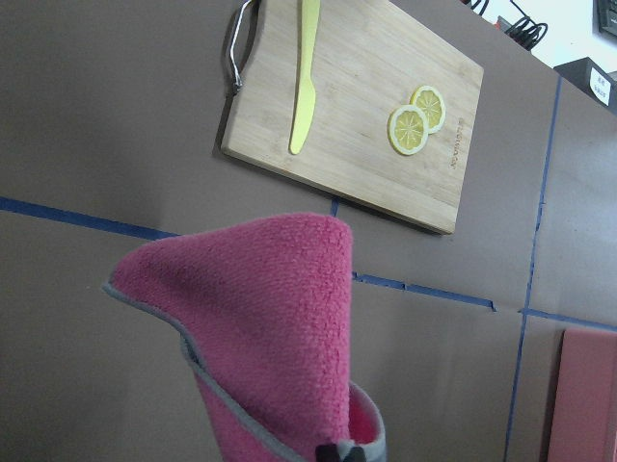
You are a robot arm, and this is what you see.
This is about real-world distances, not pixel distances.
If I drew a straight line from point (322, 101) to point (452, 155), how long would it be? Round it. Answer: 21 centimeters
Compute the depth of point (99, 176) in camera coordinates. Round it. Answer: 38 centimeters
Which sits further from the lens, point (452, 155) or point (211, 436)? Answer: point (452, 155)
I want to know how far point (322, 101) is from the camera. Round it. Answer: 48 centimeters
Which one is more distant from the lens: point (200, 315) or point (536, 113)? Answer: point (536, 113)
Give me the depth of point (9, 237). Round it. Answer: 34 centimeters
How long would a straight line from point (536, 113) to point (9, 237) be? Round it. Answer: 73 centimeters
